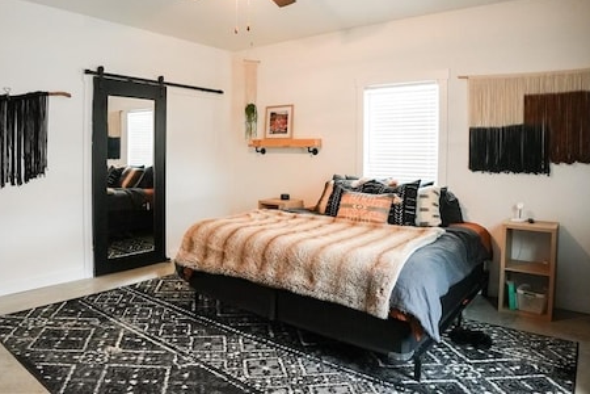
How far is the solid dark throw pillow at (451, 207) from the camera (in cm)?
404.3
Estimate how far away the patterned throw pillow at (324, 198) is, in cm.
441.0
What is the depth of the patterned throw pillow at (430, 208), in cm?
381.6
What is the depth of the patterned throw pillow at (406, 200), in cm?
375.8
